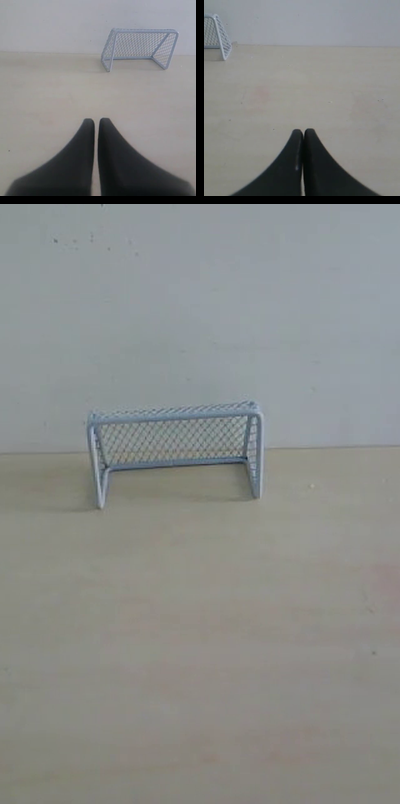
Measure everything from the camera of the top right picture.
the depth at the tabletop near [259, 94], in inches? 18
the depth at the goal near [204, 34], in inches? 24
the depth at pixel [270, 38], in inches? 26
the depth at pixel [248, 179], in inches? 11
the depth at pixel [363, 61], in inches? 23
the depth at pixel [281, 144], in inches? 13
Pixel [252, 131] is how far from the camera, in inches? 14
